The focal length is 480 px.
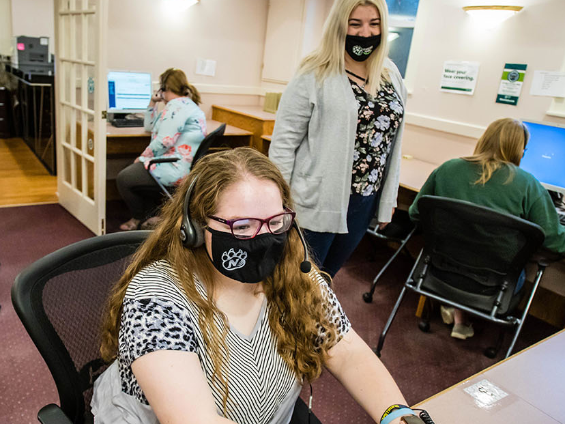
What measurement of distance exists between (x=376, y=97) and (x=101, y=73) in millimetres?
1939

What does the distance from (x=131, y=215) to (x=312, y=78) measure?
2.44 meters

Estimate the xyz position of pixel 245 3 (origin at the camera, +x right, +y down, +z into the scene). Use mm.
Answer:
(-368, -1999, 4644)

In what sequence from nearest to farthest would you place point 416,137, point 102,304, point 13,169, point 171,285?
point 171,285, point 102,304, point 416,137, point 13,169

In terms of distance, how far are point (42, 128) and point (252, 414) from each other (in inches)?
203

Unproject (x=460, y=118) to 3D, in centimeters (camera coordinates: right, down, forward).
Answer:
(120, -64, 347)

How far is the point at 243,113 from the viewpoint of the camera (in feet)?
14.3

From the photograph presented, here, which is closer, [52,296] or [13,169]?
[52,296]

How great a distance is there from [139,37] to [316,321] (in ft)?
12.4

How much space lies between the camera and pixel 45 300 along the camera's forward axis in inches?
39.4

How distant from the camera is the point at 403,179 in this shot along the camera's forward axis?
307cm

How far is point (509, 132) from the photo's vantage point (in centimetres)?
219

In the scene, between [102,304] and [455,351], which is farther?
[455,351]

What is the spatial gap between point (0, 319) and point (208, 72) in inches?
122

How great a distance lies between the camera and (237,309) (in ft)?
3.36

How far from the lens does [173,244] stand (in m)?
1.02

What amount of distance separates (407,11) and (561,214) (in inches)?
84.6

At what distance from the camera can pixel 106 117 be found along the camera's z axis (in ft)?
10.2

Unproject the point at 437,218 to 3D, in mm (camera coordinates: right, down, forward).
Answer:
(652, 28, 2148)

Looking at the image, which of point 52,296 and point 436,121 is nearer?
point 52,296

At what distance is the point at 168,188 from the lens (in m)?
3.26

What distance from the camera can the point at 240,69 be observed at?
483 cm

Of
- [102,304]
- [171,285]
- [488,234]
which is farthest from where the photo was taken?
[488,234]
